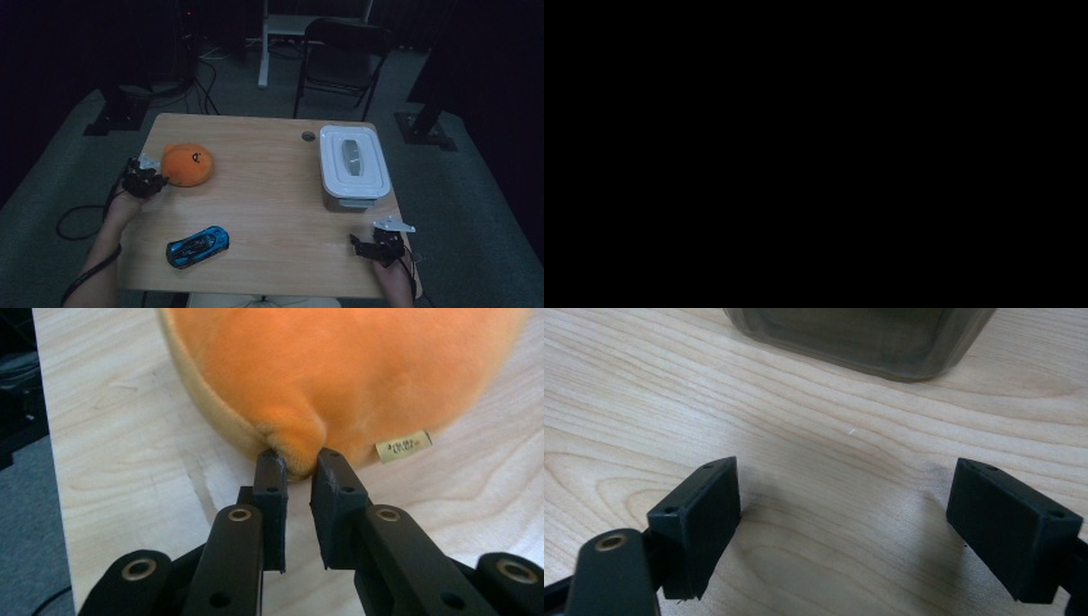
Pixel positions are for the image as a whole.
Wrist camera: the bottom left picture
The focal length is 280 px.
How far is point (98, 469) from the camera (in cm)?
17.2
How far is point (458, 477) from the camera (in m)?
0.139
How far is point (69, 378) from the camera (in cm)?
20.7
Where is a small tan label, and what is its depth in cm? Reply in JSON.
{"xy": [402, 447], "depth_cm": 14.1}
